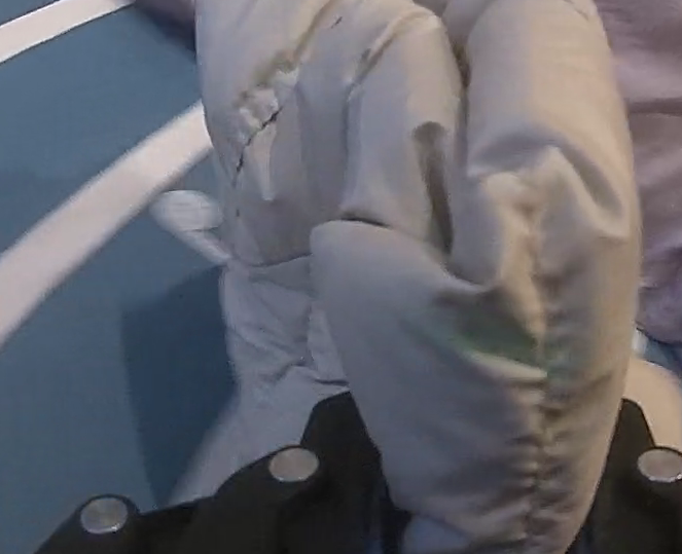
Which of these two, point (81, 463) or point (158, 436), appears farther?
point (158, 436)

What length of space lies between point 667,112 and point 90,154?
1.395ft

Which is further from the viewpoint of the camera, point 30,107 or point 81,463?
point 30,107

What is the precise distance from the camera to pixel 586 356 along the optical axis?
68 mm

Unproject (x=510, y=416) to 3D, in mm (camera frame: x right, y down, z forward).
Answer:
(18, 16, 68)

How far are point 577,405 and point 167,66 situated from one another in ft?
1.375

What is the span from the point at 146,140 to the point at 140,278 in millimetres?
101

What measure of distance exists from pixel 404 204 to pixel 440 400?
2.3cm

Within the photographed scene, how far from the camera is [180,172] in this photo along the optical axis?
380 mm

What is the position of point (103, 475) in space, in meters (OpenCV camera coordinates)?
(-0.108, 0.089, 0.258)

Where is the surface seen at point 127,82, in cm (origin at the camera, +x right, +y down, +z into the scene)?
(-14.8, -12.4, 39.5)

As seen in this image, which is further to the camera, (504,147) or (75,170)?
(75,170)

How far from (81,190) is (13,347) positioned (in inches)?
4.11

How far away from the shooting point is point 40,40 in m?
0.368

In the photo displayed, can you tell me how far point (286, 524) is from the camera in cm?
7.7

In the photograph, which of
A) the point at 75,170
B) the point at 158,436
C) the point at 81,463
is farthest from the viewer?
the point at 75,170

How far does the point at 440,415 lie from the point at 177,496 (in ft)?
0.766

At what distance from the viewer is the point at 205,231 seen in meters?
0.366

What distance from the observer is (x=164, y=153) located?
0.380m

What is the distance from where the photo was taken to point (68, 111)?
0.354 m

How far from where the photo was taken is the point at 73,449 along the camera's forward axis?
0.257 metres

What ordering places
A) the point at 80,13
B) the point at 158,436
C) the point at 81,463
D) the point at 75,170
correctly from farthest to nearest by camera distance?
the point at 80,13 > the point at 75,170 > the point at 158,436 > the point at 81,463

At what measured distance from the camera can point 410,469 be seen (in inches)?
3.04
